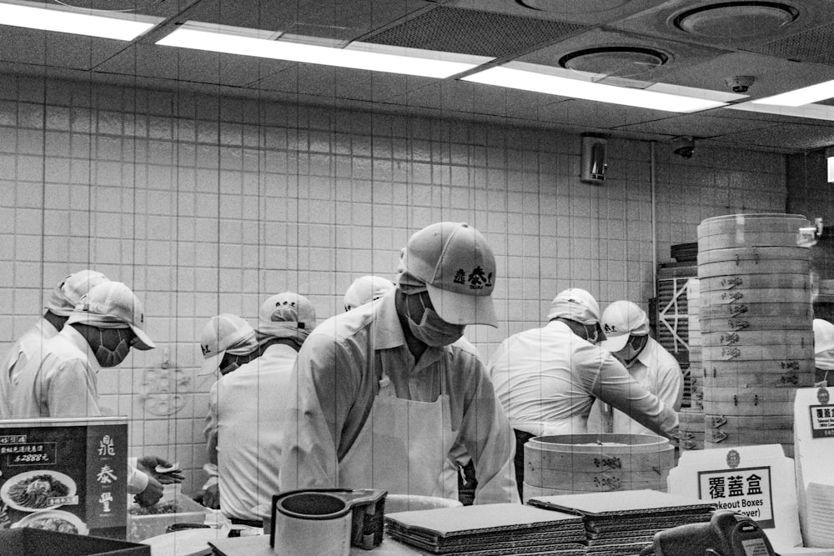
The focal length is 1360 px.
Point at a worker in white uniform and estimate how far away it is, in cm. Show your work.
Position in the image: (404, 382)
Opposite edges: (352, 487), (477, 232)
Size in the image = √((477 - 352)² + (487 - 232)²) = 284 px
Actual size ≈ 59.5 cm
Distance = focal length · actual size / size in the image = 1360 · 59.5 / 284 = 284.9 cm
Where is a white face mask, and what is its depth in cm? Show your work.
Position in the image: (433, 328)
Opposite edges: (405, 311), (457, 340)
Size in the image = √((457 - 405)² + (340 - 311)²) = 60 px
Actual size ≈ 12.5 cm
Distance = focal length · actual size / size in the image = 1360 · 12.5 / 60 = 283.3 cm
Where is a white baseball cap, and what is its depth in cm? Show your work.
Position in the image: (454, 272)
Opposite edges: (427, 226), (495, 327)
Size in the image = √((495 - 427)² + (327 - 226)²) = 122 px
Actual size ≈ 25.3 cm
Distance = focal length · actual size / size in the image = 1360 · 25.3 / 122 = 282.0 cm
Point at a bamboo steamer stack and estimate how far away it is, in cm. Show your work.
Position in the image: (753, 326)
Opposite edges: (750, 444), (755, 214)
Size in the image = √((755 - 750)² + (444 - 214)²) = 230 px
Actual size ≈ 54.4 cm
Distance = focal length · actual size / size in the image = 1360 · 54.4 / 230 = 321.7 cm
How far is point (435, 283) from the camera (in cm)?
282.9
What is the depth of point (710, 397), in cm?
323.8
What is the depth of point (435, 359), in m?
2.923
